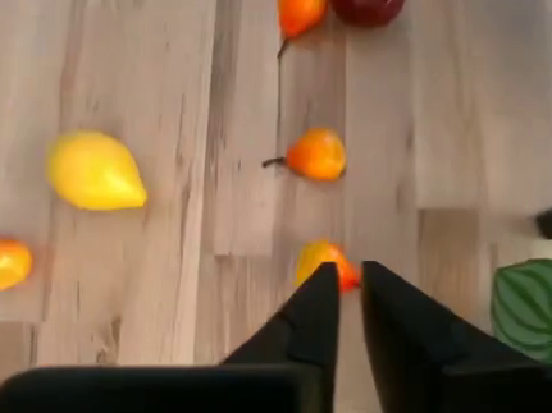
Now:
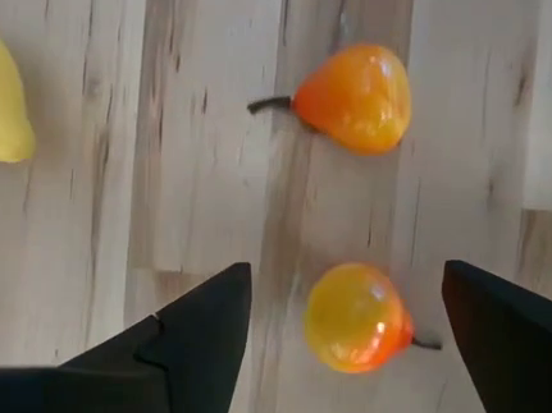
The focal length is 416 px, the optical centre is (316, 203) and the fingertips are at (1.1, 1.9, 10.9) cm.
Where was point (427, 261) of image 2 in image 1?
[365, 240]
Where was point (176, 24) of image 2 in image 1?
[223, 124]
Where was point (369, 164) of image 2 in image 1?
[327, 188]
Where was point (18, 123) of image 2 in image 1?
[139, 186]
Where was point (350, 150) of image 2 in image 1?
[316, 182]
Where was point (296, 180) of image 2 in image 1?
[289, 200]
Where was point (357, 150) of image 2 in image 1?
[320, 181]
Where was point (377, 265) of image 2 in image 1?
[336, 244]
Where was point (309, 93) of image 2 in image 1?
[293, 155]
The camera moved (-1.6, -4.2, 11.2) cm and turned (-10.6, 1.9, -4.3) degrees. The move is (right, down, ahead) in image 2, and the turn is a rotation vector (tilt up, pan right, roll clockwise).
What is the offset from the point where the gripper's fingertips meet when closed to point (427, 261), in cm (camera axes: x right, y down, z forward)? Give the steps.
In image 1: (365, 240)
Lens distortion: small
Without the rotation = (365, 240) rotated by (10.6, -1.9, 4.3) degrees = (351, 166)
Parallax in y = 166 - 261 = -95 px
Pixels from centre = 166 - 203 = -37 px
Depth = (focal length × move down - pixels from centre × move ahead) / parallax = (416 × (-4.2) - (-37) × 11.2) / (-95) = (-1747.2 - (-414.4)) / (-95) = -1332.8 / (-95) = 14.0 cm
Right of the camera = (x - centre x) × depth / focal length = (427 - 316) × 14.0 / 416 = 3.7 cm
Down from the camera = (y - centre y) × depth / focal length = (261 - 203) × 14.0 / 416 = 2.0 cm
Offset = (right, down, depth) - fingertips = (3.7, 2.0, 14.0) - (1.1, 1.9, 10.9) = (2.6, 0.1, 3.1) cm
Is that point where the fingertips would close? no
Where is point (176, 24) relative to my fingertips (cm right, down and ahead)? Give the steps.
In image 1: (223, 124)
Lens distortion: small, but the point shifts too little to triangulate reliably
Estimated depth ≈ 13.5 cm
Right of the camera = (x - centre x) × depth / focal length = (176 - 316) × 13.5 / 416 = -4.5 cm
Down from the camera = (y - centre y) × depth / focal length = (24 - 203) × 13.5 / 416 = -5.8 cm
Offset = (right, down, depth) - fingertips = (-4.5, -5.8, 13.5) - (1.1, 1.9, 10.9) = (-5.6, -7.7, 2.6) cm
Is that point where the fingertips would close? no
